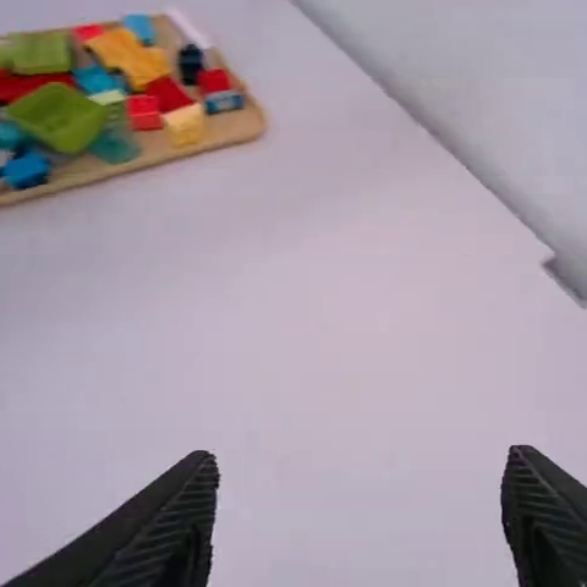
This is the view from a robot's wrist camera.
**If the pale yellow block at (x=184, y=122) is pushed straight away from the green vehicle at (x=56, y=115), which way does the pale yellow block at (x=184, y=122) slide in the image, left or right?**
Right

**An instruction says 'move ___ from the green vehicle at (x=56, y=115) to reach the red block at (x=210, y=80)' in the camera's view. Which word would make it wrong, left or right?**
Left

**Would the pale yellow block at (x=184, y=122) be left of centre in a horizontally flipped copy of this image?**
No

